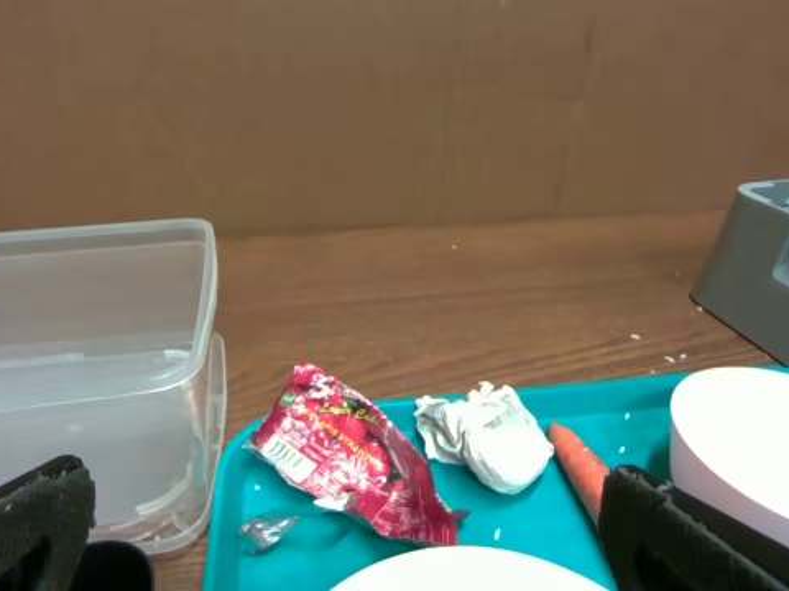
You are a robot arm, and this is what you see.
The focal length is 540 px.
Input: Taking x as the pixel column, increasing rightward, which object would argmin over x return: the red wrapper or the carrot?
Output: The red wrapper.
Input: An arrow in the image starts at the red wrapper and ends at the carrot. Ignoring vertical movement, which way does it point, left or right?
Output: Right.
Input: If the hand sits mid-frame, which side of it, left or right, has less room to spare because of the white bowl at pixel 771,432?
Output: Right.
